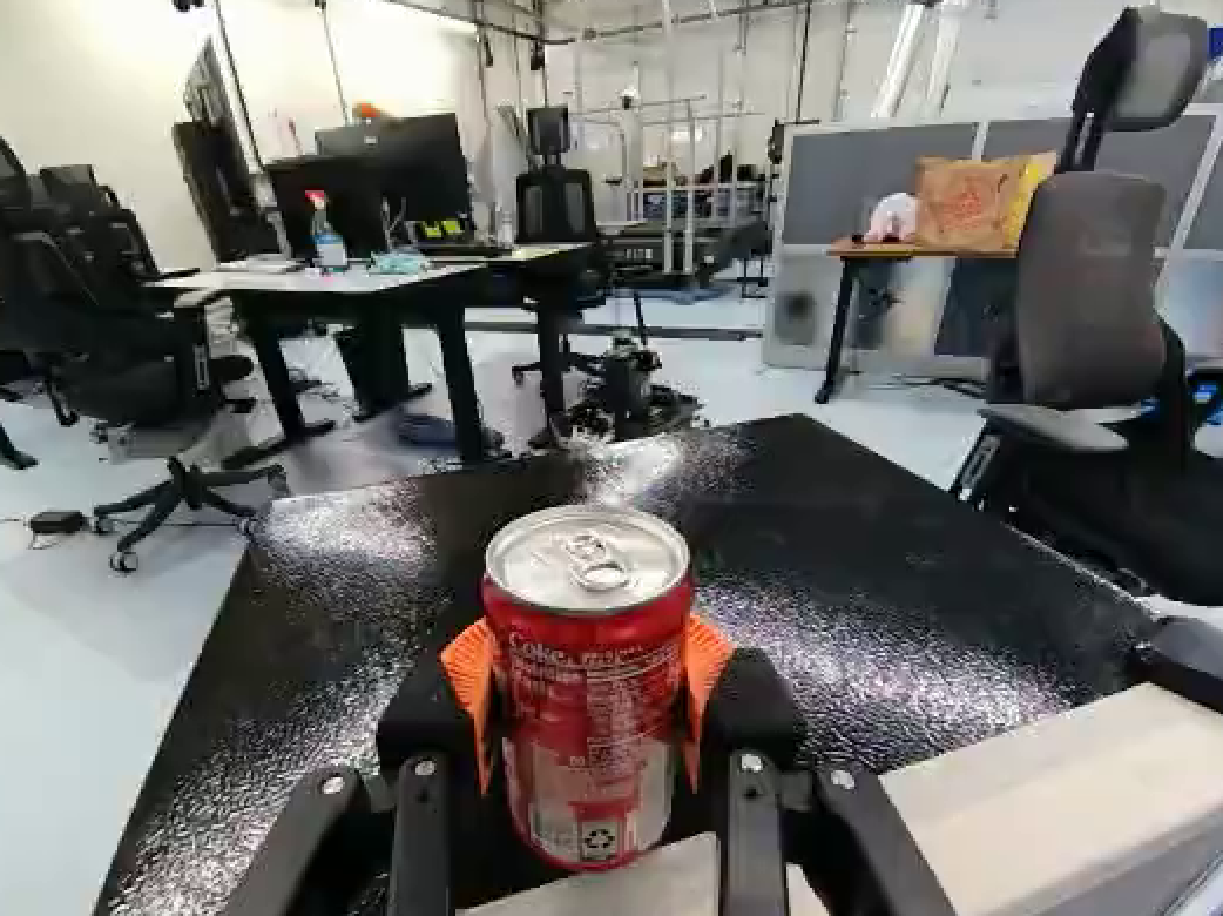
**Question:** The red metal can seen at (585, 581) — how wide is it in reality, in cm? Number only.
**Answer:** 4.9

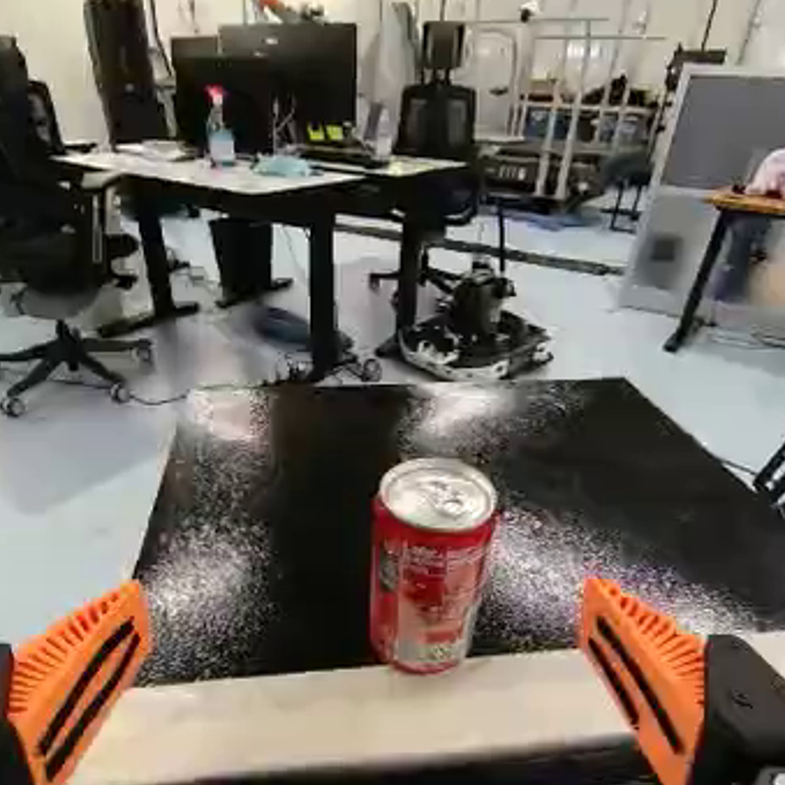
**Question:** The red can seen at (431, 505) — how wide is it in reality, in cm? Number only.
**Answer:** 5.4

